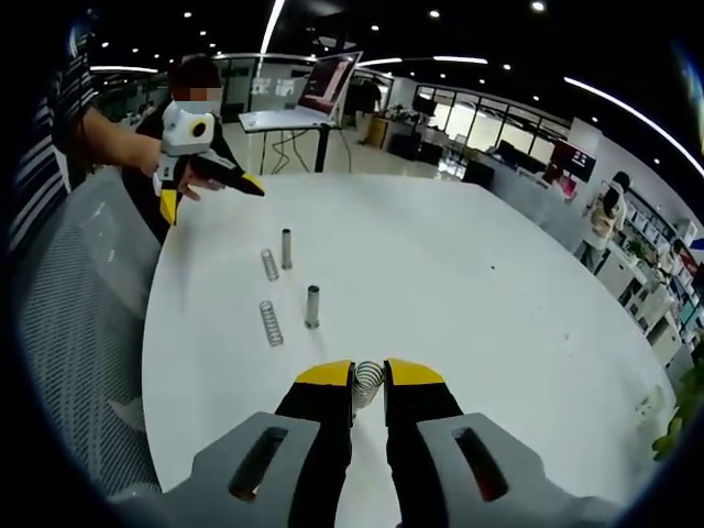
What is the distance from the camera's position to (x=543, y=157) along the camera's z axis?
3346mm

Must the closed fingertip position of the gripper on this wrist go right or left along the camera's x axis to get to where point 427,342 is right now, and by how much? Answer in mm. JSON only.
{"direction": "right", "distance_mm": 74}

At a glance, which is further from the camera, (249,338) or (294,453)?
(249,338)

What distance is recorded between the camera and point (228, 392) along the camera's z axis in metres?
0.164

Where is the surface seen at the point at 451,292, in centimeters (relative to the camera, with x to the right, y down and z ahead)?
(14.0, 4.9, 34.4)

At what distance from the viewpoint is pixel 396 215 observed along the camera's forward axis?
52.7 centimetres

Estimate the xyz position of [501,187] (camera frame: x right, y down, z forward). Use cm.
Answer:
(267.8, -141.3, 375.6)

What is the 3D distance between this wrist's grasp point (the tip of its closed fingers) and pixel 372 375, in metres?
0.014

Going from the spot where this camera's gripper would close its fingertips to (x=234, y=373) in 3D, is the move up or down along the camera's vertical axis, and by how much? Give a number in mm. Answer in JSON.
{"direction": "down", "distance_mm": 47}

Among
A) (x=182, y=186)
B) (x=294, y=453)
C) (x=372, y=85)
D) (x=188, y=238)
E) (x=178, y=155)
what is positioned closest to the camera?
(x=294, y=453)

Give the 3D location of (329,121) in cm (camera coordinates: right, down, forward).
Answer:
(-9.3, -40.3, 58.3)

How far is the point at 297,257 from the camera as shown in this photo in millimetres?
338

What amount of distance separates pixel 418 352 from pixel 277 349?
155mm

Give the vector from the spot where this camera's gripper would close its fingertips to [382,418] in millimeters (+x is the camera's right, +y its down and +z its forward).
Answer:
(15, 83, 53)

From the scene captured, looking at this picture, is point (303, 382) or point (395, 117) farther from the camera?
point (395, 117)

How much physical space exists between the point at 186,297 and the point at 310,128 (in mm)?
542

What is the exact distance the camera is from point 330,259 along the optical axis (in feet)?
1.155

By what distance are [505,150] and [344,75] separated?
15.806 ft

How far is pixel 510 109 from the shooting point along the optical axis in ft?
11.664

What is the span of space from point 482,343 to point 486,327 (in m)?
0.036

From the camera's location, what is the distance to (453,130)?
15.341 feet

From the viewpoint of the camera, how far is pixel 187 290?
9.38 inches

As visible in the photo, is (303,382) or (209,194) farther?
(209,194)

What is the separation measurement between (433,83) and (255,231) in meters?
6.571

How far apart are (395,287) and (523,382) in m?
0.232

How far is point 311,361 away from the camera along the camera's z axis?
21.4 centimetres

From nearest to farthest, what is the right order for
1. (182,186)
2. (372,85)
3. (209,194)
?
(182,186)
(209,194)
(372,85)
